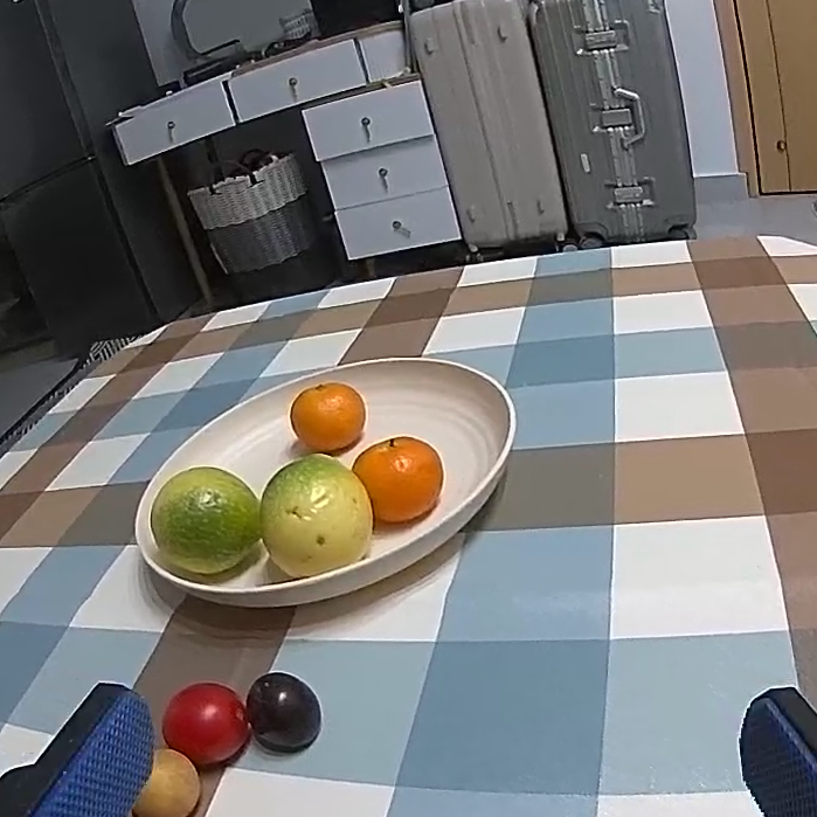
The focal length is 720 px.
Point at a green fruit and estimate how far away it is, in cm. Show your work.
Pixel: (319, 517)
Endpoints: (301, 458), (329, 570)
Size in pixels = √((329 − 301)² + (570 − 458)²) = 115 px
True size ≈ 4.8 cm
Distance from the camera = focal length × true size ÷ size in pixels = 720 × 4.8 ÷ 115 = 30.1 cm
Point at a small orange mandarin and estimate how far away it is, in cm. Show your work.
Pixel: (326, 417)
Endpoints: (290, 417), (365, 417)
Size in pixels = 365 − 290 = 75 px
True size ≈ 4.1 cm
Distance from the camera = focal length × true size ÷ size in pixels = 720 × 4.1 ÷ 75 = 39.4 cm
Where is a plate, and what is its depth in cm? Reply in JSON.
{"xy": [462, 412], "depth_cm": 38.7}
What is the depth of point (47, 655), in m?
0.311
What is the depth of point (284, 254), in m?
2.007
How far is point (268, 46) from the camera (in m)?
1.763
